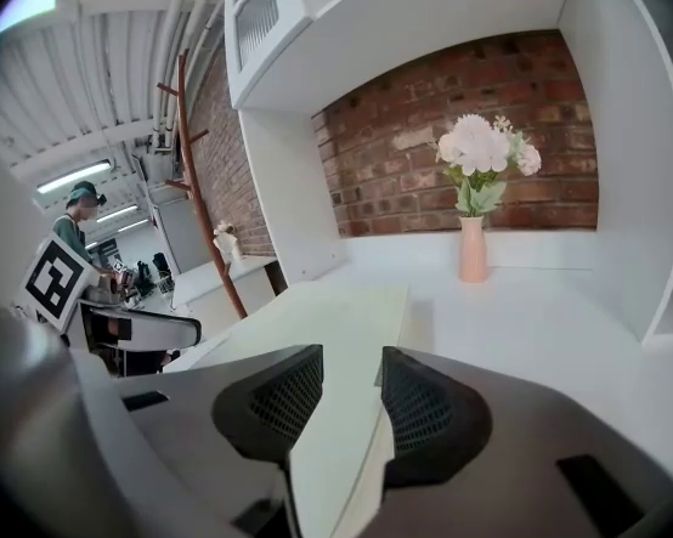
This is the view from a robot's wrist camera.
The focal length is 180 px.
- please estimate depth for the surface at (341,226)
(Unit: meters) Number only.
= 0.692
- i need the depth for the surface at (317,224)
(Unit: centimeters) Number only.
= 55.4
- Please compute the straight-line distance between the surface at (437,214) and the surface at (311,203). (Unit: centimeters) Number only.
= 36.5
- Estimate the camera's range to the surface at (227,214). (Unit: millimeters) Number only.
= 1499
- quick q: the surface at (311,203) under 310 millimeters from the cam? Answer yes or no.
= no
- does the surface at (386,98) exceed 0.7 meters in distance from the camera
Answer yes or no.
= no
